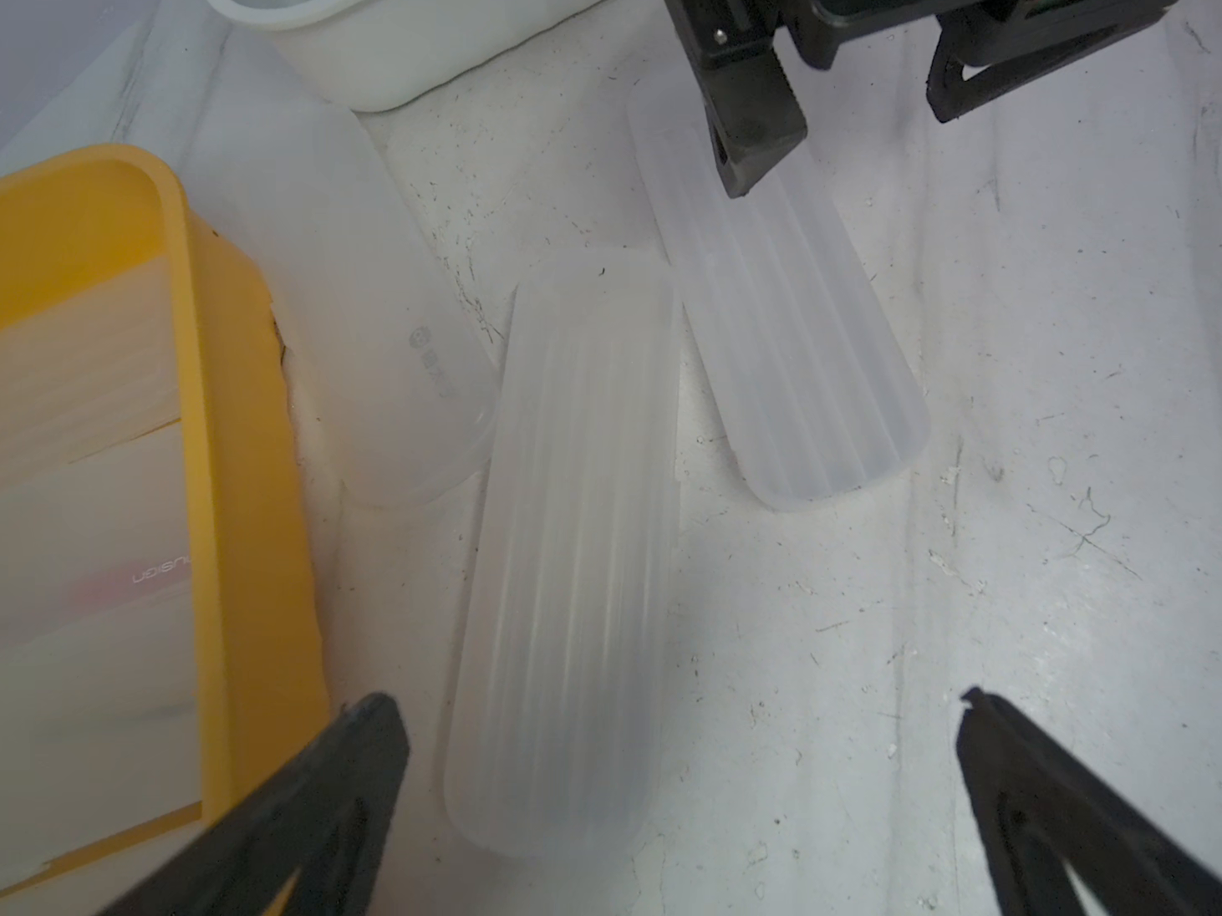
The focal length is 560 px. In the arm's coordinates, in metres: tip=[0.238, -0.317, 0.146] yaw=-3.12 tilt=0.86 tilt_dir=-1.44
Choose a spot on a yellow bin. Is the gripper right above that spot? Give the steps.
Yellow bin: at (71, 221)
Spot straight below the gripper: (735, 685)
Error right in the image ~ -0.291 m
Error up in the image ~ 0.181 m
Image right, in the arm's axes = (cos(yaw), sin(yaw)) = (cos(-3.12), sin(-3.12)) = (-1.000, -0.022)
Image up, in the arm's axes = (-sin(yaw), cos(yaw)) = (0.022, -1.000)
Move = error right * image right + error up * image up = -0.291 * (-1.000, -0.022) + 0.181 * (0.022, -1.000) = (0.295, -0.175) m
Target = tip + move = (0.238, -0.317) + (0.295, -0.175) = (0.533, -0.492) m
Length of the move = sqrt(0.295**2 + (-0.175)**2) = 0.343 m
Lined up (within 0.02 m)? 0.343 >= 0.02, so no
